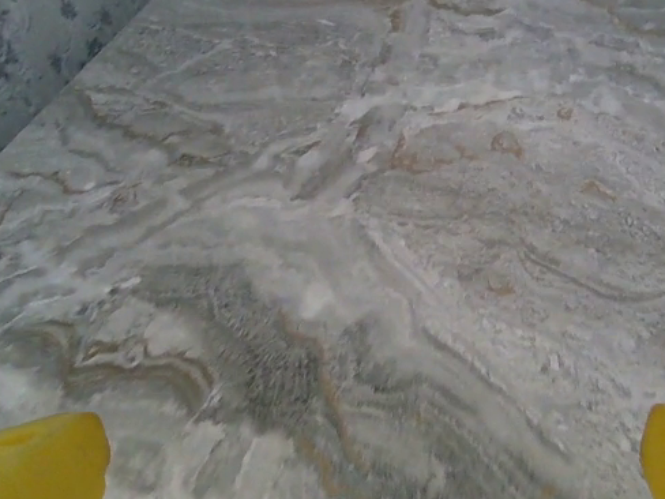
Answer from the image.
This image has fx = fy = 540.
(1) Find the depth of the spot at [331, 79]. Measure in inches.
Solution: 10.8 inches.
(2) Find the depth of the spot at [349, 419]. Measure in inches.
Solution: 6.6 inches.
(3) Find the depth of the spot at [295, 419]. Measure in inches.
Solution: 6.7 inches.
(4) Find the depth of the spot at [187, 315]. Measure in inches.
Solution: 7.9 inches.
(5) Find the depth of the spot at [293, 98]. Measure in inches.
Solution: 10.6 inches.
